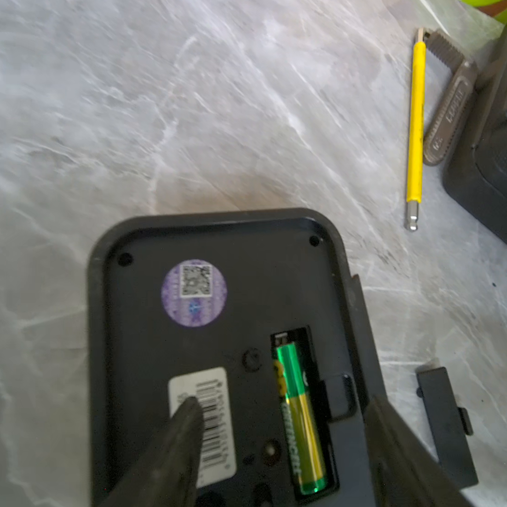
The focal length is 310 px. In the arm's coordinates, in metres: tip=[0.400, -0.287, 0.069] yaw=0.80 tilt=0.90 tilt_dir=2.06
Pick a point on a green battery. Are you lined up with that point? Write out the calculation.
Green battery: at (302, 434)
Going straight down, the gripper lands at: (266, 408)
Error right in the picture: about 0.014 m
Error up in the picture: about -0.009 m
Picture right, in the arm's axes = (cos(yaw), sin(yaw)) = (cos(0.80), sin(0.80)) = (0.697, 0.717)
Picture up, in the arm's axes = (-sin(yaw), cos(yaw)) = (-0.717, 0.697)
Move = error right * picture right + error up * picture up = 0.014 * (0.697, 0.717) + (-0.009) * (-0.717, 0.697) = (0.016, 0.004) m
Goal = tip + move = (0.400, -0.287) + (0.016, 0.004) = (0.416, -0.283) m
Length of the move = sqrt(0.016^2 + 0.004^2) = 0.016 m
Lined up (within 0.02 m)? 0.016 < 0.02, so yes
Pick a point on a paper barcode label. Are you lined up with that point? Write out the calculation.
Paper barcode label: at (204, 385)
Going straight down, the gripper lands at: (266, 408)
Error right in the picture: about -0.023 m
Error up in the picture: about 0.007 m
Picture right, in the arm's axes = (cos(yaw), sin(yaw)) = (cos(0.80), sin(0.80)) = (0.697, 0.717)
Picture up, in the arm's axes = (-sin(yaw), cos(yaw)) = (-0.717, 0.697)
Move = error right * picture right + error up * picture up = -0.023 * (0.697, 0.717) + 0.007 * (-0.717, 0.697) = (-0.021, -0.012) m
Goal = tip + move = (0.400, -0.287) + (-0.021, -0.012) = (0.379, -0.299) m
Length of the move = sqrt((-0.021)^2 + (-0.012)^2) = 0.024 m
Lined up (within 0.02 m)? 0.024 >= 0.02, so no
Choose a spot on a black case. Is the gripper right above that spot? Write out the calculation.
Black case: at (278, 255)
Going straight down, the gripper lands at: (266, 408)
Error right in the picture: about 0.004 m
Error up in the picture: about 0.054 m
Picture right, in the arm's axes = (cos(yaw), sin(yaw)) = (cos(0.80), sin(0.80)) = (0.697, 0.717)
Picture up, in the arm's axes = (-sin(yaw), cos(yaw)) = (-0.717, 0.697)
Move = error right * picture right + error up * picture up = 0.004 * (0.697, 0.717) + 0.054 * (-0.717, 0.697) = (-0.036, 0.041) m
Goal = tip + move = (0.400, -0.287) + (-0.036, 0.041) = (0.364, -0.246) m
Length of the move = sqrt((-0.036)^2 + 0.041^2) = 0.055 m
Lined up (within 0.02 m)? 0.055 >= 0.02, so no
